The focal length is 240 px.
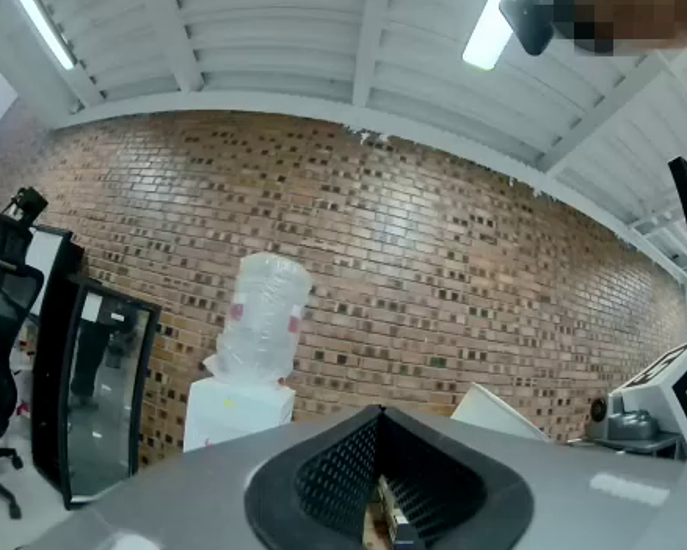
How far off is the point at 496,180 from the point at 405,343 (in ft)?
4.30

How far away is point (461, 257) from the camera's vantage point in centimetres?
121.1

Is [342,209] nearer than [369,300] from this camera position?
No

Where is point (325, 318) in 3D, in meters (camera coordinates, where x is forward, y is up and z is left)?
(1.090, -0.203, 0.086)

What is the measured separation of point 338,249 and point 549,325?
1362mm

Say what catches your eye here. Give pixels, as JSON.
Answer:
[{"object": "white water dispenser", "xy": [239, 405]}]

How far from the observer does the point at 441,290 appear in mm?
1150

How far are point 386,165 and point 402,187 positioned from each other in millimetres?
181

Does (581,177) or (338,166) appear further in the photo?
(581,177)

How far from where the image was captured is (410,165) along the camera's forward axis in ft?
4.54

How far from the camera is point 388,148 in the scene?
1417 millimetres

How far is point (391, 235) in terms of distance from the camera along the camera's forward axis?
4.030 ft

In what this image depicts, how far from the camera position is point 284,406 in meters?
0.65

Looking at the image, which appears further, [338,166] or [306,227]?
[338,166]

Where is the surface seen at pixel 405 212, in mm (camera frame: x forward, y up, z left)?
(1277, 356, -339)

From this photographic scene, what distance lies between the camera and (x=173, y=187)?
4.193ft

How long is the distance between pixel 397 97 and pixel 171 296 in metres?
1.97

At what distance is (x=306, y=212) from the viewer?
1250mm
